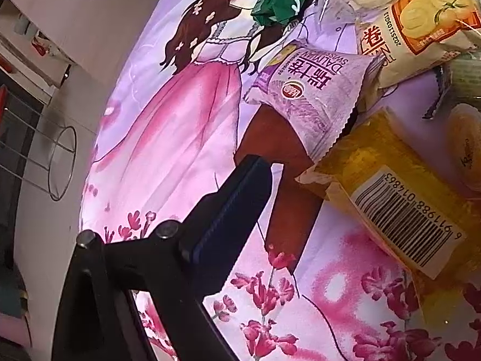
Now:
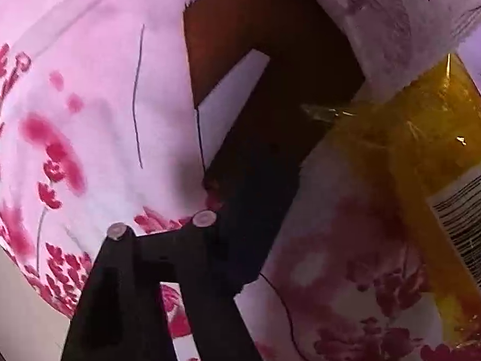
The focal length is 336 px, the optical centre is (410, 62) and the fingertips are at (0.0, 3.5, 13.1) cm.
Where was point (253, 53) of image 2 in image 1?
[274, 165]
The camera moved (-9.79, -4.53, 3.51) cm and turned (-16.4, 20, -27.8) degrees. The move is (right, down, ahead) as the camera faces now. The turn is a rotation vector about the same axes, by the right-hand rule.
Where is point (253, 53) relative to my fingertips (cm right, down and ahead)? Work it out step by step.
Same point in image 1: (274, 165)
Lens distortion: too large to triangulate
Depth by eye ≈ 12.6 cm
Right of the camera ≈ -6.4 cm
Down from the camera ≈ -0.4 cm
Offset = (right, down, depth) - fingertips = (-6.4, -0.4, 12.6) - (0.0, 3.5, 13.1) = (-6.4, -3.9, -0.5) cm
Would closing now pinch that exact spot? no
